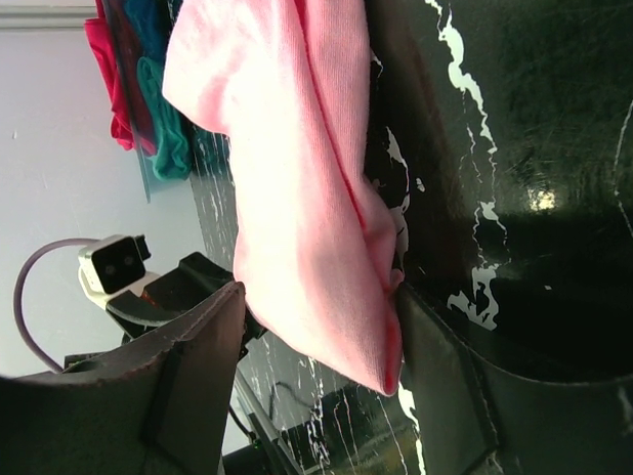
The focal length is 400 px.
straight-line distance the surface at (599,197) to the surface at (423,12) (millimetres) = 70
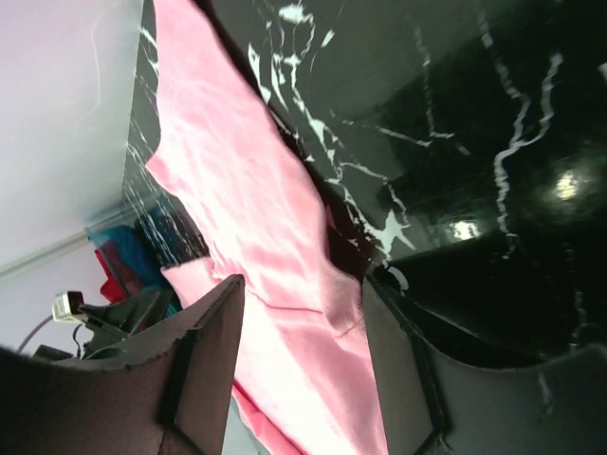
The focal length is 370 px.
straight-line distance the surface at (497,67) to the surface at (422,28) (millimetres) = 20
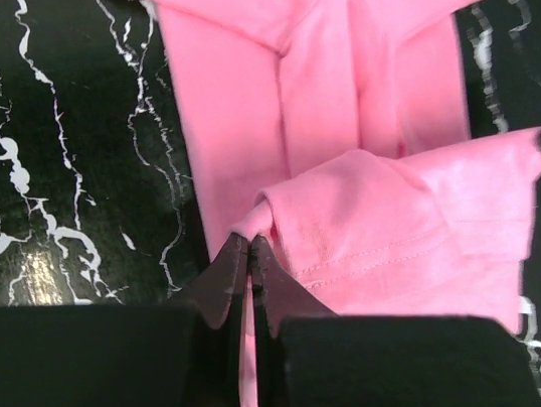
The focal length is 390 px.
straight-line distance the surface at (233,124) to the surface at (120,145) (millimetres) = 61
